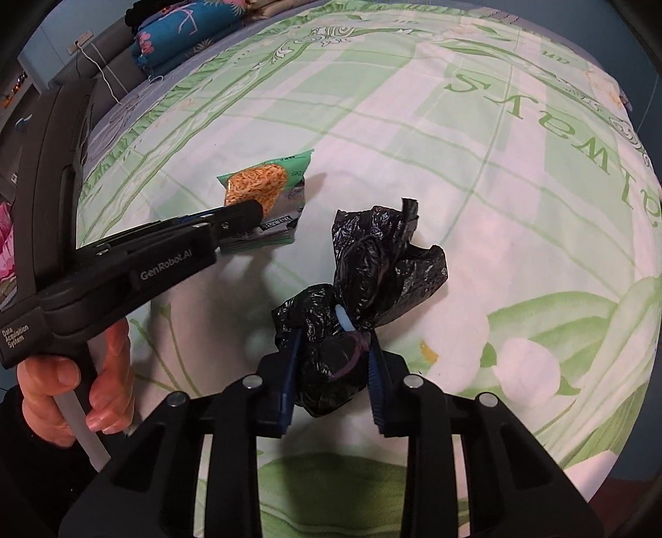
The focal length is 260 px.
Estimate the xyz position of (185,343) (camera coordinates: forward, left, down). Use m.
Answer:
(0.158, 0.108, 0.055)

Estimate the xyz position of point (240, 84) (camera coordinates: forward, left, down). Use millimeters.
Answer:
(351, 168, -334)

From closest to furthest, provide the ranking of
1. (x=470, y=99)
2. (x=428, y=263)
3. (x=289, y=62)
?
(x=428, y=263), (x=470, y=99), (x=289, y=62)

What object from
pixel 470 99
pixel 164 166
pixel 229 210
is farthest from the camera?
pixel 164 166

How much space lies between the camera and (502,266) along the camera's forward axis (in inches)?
5.32

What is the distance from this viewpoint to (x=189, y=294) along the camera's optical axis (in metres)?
0.175

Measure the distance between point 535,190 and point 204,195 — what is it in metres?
0.300

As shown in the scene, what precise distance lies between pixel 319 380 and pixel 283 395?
0.080ft

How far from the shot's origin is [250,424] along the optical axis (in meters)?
0.060

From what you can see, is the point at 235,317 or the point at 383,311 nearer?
the point at 383,311

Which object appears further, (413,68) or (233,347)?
(413,68)

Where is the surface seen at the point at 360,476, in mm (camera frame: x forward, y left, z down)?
(103, -15, 112)

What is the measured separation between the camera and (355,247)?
4.71 inches

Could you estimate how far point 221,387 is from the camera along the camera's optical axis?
141mm

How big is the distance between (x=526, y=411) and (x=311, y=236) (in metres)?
0.180

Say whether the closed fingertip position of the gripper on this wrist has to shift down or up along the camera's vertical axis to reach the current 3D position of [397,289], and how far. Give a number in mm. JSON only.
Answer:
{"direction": "up", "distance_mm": 27}

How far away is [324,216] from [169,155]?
0.974ft

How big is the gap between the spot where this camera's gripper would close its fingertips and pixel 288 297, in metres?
0.044

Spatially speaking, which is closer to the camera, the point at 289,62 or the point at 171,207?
the point at 171,207

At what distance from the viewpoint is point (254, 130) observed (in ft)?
0.844

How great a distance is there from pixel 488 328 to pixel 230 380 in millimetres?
159

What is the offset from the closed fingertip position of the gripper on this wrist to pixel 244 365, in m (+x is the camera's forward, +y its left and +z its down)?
(0.015, 0.056, 0.024)

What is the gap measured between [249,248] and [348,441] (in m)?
0.143

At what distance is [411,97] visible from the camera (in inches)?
8.64

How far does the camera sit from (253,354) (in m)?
0.146

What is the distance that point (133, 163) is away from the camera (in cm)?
34.1

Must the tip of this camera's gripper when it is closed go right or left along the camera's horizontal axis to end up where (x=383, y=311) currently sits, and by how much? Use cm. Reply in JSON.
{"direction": "right", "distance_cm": 2.2}
